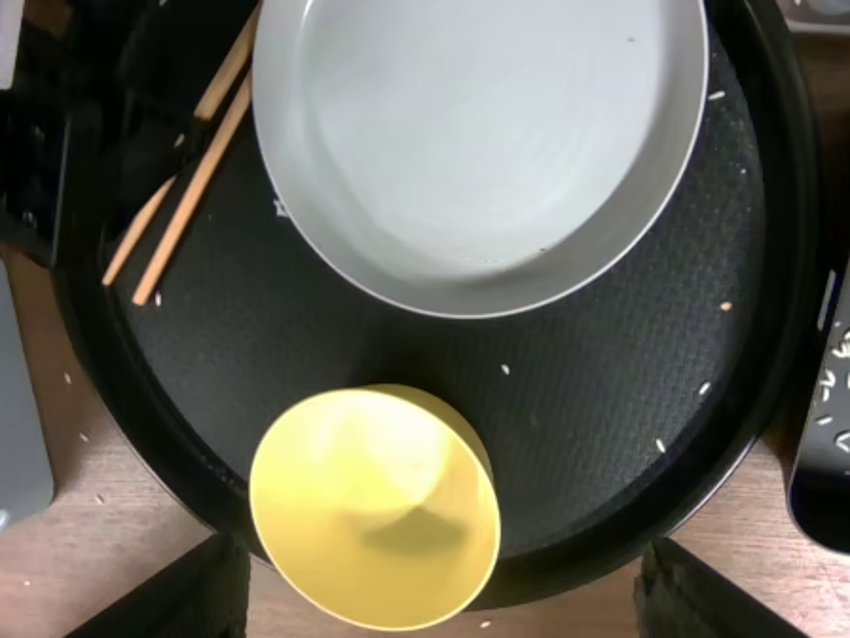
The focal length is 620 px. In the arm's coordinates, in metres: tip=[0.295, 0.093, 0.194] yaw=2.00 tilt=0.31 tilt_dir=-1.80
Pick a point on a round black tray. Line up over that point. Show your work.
Round black tray: pixel (572, 378)
Going straight down, the gripper lands at: (548, 317)
Error right in the picture ≈ 0.013 m
Error up in the picture ≈ -0.029 m
Picture right, in the arm's axes = (cos(yaw), sin(yaw)) = (cos(2.00), sin(2.00)) = (-0.416, 0.909)
Picture up, in the arm's axes = (-sin(yaw), cos(yaw)) = (-0.909, -0.416)
Move = error right · picture right + error up · picture up = 0.013 · (-0.416, 0.909) + (-0.029) · (-0.909, -0.416) = (0.021, 0.024) m
Goal = tip + move = (0.295, 0.093) + (0.021, 0.024) = (0.316, 0.117) m
Length of the move = √(0.021² + 0.024²) = 0.032 m
Lined up already (within 0.02 m)? 0.032 ≥ 0.02, so no
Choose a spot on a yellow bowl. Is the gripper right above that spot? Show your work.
Yellow bowl: pixel (374, 509)
Going straight down, the gripper lands at: (548, 317)
Error right in the picture ≈ -0.083 m
Error up in the picture ≈ -0.107 m
Picture right, in the arm's axes = (cos(yaw), sin(yaw)) = (cos(2.00), sin(2.00)) = (-0.416, 0.909)
Picture up, in the arm's axes = (-sin(yaw), cos(yaw)) = (-0.909, -0.416)
Move = error right · picture right + error up · picture up = -0.083 · (-0.416, 0.909) + (-0.107) · (-0.909, -0.416) = (0.132, -0.031) m
Goal = tip + move = (0.295, 0.093) + (0.132, -0.031) = (0.427, 0.062) m
Length of the move = √(0.132² + (-0.031)²) = 0.136 m
Lined up (within 0.02 m)? 0.136 ≥ 0.02, so no
